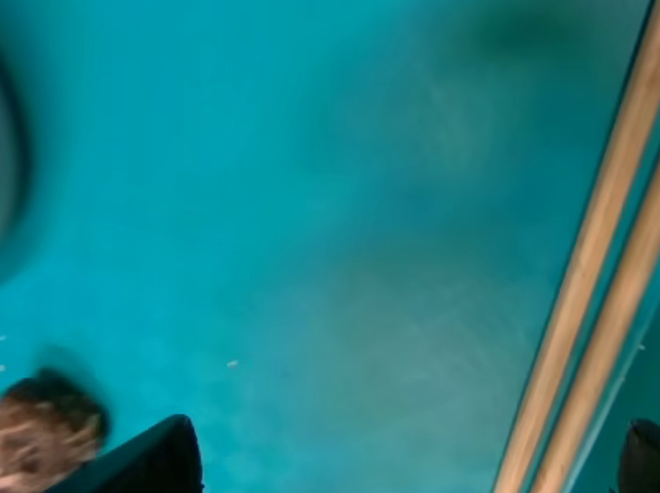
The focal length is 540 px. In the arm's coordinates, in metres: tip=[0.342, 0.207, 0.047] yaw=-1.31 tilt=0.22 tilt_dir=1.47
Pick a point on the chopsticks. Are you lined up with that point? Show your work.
Chopsticks: pixel (627, 253)
Where the gripper would land: (448, 313)
Error right in the picture ≈ 0.042 m
Error up in the picture ≈ 0.022 m
Picture right, in the arm's axes = (cos(yaw), sin(yaw)) = (cos(-1.31), sin(-1.31)) = (0.258, -0.966)
Picture up, in the arm's axes = (-sin(yaw), cos(yaw)) = (0.966, 0.258)
Move = error right · picture right + error up · picture up = 0.042 · (0.258, -0.966) + 0.022 · (0.966, 0.258) = (0.032, -0.035) m
New position = tip + move = (0.342, 0.207) + (0.032, -0.035) = (0.374, 0.172) m
Length of the move = √(0.032² + (-0.035)²) = 0.047 m
Lined up (within 0.02 m)? 0.047 ≥ 0.02, so no
